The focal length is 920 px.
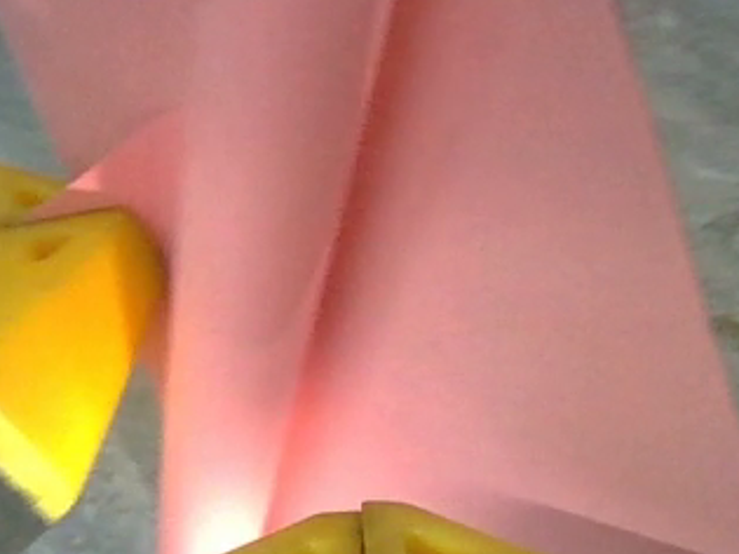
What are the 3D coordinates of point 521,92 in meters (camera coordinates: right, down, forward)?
(0.015, -0.018, 0.090)

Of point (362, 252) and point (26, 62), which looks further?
point (26, 62)

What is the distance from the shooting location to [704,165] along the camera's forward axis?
81 mm

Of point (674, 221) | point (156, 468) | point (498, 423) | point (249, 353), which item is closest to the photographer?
point (674, 221)

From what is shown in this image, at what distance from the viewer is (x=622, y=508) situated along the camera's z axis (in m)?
0.101

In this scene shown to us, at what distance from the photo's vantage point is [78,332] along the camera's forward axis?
12.3 centimetres

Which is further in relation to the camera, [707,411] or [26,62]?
[26,62]

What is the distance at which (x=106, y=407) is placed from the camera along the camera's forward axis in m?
0.131

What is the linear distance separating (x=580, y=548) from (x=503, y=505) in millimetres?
10

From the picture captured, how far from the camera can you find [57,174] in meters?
0.154

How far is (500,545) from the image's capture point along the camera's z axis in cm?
8.3

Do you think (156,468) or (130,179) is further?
(156,468)

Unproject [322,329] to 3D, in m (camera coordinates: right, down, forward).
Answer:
(-0.006, 0.007, 0.122)

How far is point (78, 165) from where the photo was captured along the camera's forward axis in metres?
0.148

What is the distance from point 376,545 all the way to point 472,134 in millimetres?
42

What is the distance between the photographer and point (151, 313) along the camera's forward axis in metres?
0.146

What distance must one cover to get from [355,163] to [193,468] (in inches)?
2.50

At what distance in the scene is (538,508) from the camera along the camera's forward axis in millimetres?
109

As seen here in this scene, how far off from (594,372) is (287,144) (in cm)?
4.5

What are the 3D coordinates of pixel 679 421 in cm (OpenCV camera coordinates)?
(3.1, 1.4, 9.2)

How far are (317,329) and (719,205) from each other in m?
0.058

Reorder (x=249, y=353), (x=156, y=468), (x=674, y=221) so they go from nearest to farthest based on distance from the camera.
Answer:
(x=674, y=221) < (x=249, y=353) < (x=156, y=468)

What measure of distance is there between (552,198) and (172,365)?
0.074 meters
